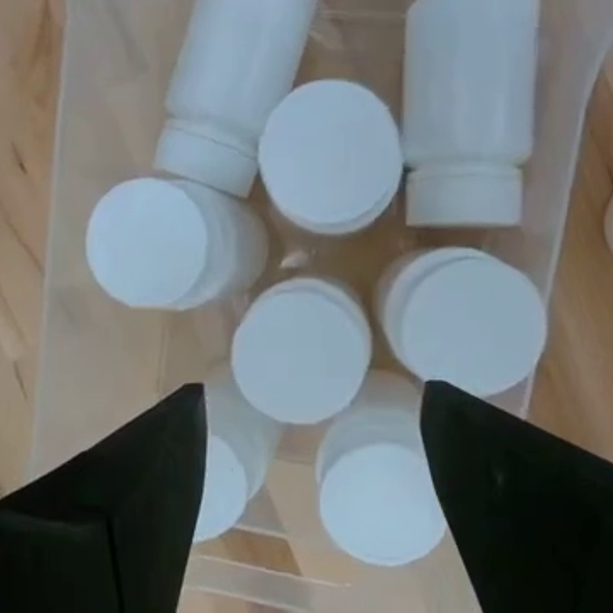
2 cm wide hole, the upright bottle pass or not
Reply YES or NO. Answer: NO
How far off is the upright bottle from whoever took this picture? Answer: 14.5 cm
Looking at this photo, what's the depth of the basket? Answer: 23.8 cm
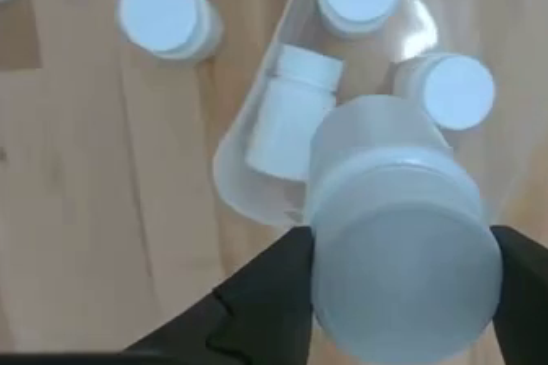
2 cm wide hole, the white pill bottle pass or not
Reply YES or NO. Answer: NO
How far off is the white pill bottle from whoever took this picture? Answer: 9.4 cm
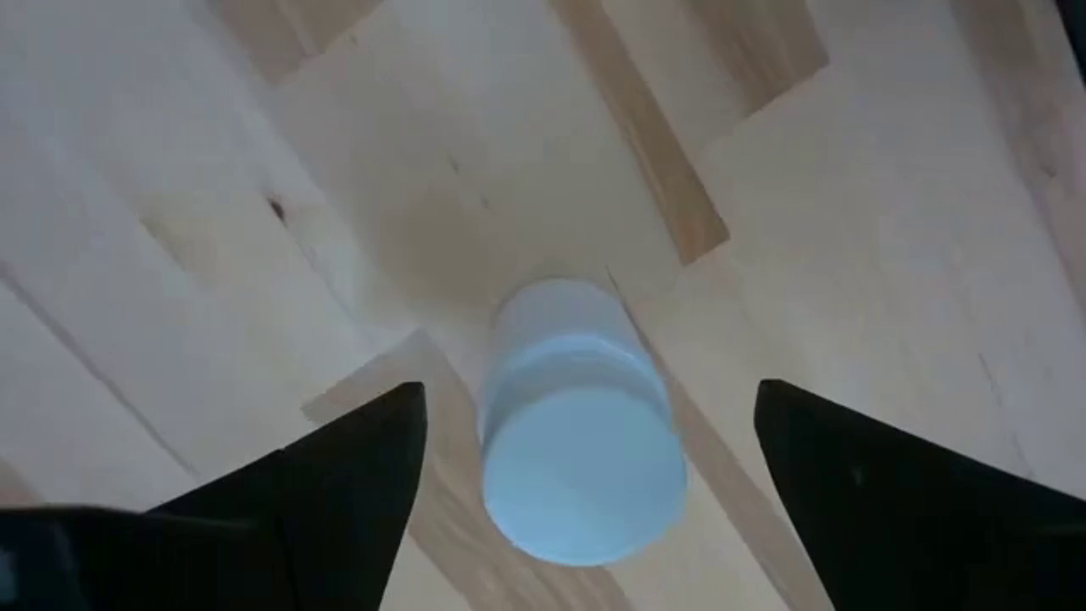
2 cm wide hole, the lone pill bottle pass or not
Reply YES or NO. Answer: NO
How far off is the lone pill bottle from whoever took this picture? Answer: 9.0 cm
